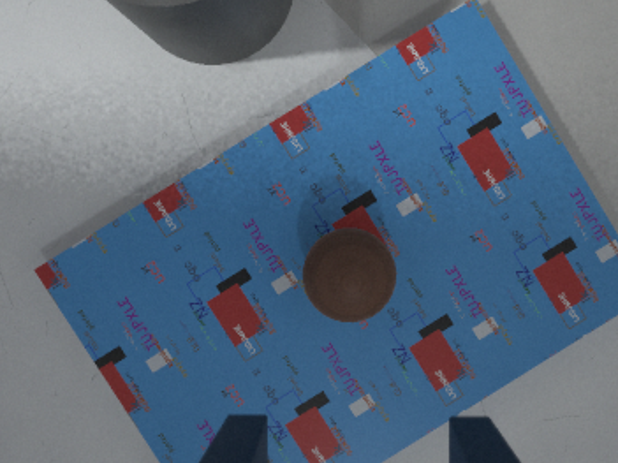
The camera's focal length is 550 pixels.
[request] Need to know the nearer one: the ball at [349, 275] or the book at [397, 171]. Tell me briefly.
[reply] The ball is closest.
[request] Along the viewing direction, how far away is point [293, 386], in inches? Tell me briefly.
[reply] Its depth is about 10.3 inches.
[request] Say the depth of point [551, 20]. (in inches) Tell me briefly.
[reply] It's 10.0 inches away.
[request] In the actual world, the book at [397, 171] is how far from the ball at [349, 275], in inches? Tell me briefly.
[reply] It comes to 2.4 inches.
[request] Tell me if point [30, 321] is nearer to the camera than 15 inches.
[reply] yes
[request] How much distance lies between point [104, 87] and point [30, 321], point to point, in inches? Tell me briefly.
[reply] It comes to 4.6 inches.
